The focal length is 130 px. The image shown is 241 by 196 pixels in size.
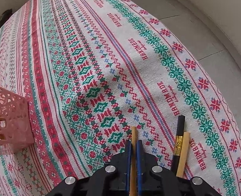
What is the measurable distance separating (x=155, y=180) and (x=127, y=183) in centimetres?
1.8

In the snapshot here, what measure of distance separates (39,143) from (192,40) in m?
0.678

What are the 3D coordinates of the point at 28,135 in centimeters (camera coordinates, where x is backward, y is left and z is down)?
(-12.8, 12.0, 4.2)

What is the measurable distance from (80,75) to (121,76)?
1.94 inches

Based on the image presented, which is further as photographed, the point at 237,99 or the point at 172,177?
the point at 237,99

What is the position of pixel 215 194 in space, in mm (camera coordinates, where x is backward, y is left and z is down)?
(-40, -51, 52)

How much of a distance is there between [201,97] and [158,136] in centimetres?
6.6

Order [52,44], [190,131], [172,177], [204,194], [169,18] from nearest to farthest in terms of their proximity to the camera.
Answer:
[204,194] < [172,177] < [190,131] < [52,44] < [169,18]

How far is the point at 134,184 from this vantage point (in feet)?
0.352

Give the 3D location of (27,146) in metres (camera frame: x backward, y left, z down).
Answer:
(-0.134, 0.132, 0.061)

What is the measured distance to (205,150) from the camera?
4.23 inches

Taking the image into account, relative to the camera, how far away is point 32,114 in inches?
5.74

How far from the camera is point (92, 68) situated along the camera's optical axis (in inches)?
5.80

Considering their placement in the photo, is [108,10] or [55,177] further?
[108,10]

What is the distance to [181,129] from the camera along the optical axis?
0.376 ft

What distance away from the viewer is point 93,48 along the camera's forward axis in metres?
0.157

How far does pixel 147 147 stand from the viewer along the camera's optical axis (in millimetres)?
119

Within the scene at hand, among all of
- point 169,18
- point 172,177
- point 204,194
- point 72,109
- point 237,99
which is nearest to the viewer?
point 204,194

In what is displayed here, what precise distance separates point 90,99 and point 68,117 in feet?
0.106

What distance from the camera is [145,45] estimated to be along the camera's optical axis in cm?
14.7

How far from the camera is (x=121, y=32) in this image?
0.159 m

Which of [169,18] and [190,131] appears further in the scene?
[169,18]

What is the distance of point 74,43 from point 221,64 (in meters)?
0.626
